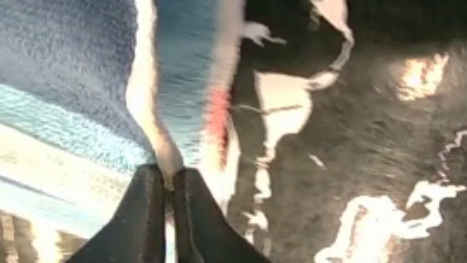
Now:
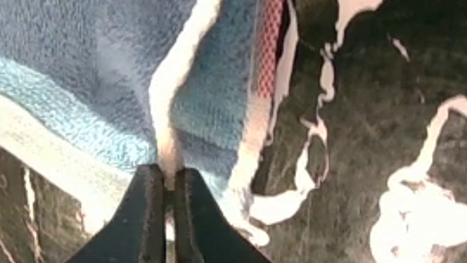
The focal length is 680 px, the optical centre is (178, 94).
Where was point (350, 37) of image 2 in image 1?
[279, 152]
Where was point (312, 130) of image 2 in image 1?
[253, 220]
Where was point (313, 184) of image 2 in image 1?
hidden
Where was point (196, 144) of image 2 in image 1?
hidden
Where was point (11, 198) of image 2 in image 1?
out of view
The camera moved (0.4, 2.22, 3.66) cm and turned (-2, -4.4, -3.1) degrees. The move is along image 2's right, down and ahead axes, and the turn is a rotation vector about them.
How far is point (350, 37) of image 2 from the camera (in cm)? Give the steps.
Match in image 1: (279, 152)
Lens distortion: small
With the camera's turn undone = (279, 152) rotated by (2, 4.4, 3.1) degrees = (330, 136)
Parallax in y = 136 - 37 = 99 px
Pixels from centre = 136 - 94 = 42 px
Depth = (focal length * move down - pixels from centre * move ahead) / parallax = (680 * 2.22 - 42 * 3.66) / 99 = (1509.6 - 153.72) / 99 = 1355.88 / 99 = 13.7 cm
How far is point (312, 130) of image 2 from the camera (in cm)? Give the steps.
Match in image 1: (253, 220)
Lens distortion: small
With the camera's turn undone = (253, 220) rotated by (2, 4.4, 3.1) degrees = (299, 202)
Parallax in y = 202 - 130 = 72 px
Pixels from centre = 202 - 94 = 108 px
Depth = (focal length * move down - pixels from centre * move ahead) / parallax = (680 * 2.22 - 108 * 3.66) / 72 = (1509.6 - 395.28) / 72 = 1114.32 / 72 = 15.5 cm
